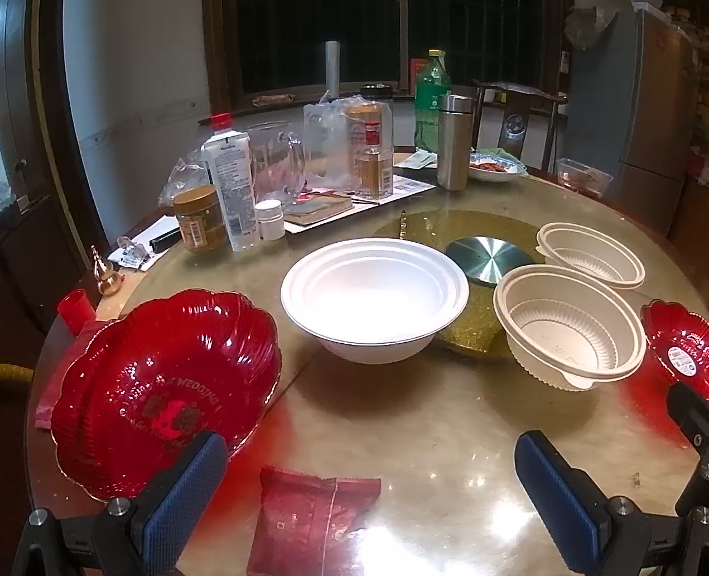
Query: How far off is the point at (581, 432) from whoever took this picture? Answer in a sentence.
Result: The estimated depth of the point at (581, 432) from the camera is 23 cm.
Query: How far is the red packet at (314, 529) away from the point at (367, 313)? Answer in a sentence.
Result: The red packet at (314, 529) and the point at (367, 313) are 19 cm apart.
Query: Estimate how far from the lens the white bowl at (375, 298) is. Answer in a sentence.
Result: In this image, the depth of the white bowl at (375, 298) is roughly 32 cm.
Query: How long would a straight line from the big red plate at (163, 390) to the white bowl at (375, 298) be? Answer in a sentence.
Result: Measured in 3D, the distance from the big red plate at (163, 390) to the white bowl at (375, 298) is 21 cm.
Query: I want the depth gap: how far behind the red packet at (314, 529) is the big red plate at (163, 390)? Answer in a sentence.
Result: The range offset of the big red plate at (163, 390) beyond the red packet at (314, 529) is 8 cm.
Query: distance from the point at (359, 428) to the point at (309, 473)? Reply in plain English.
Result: Straight-line distance, the point at (359, 428) to the point at (309, 473): 6 cm.
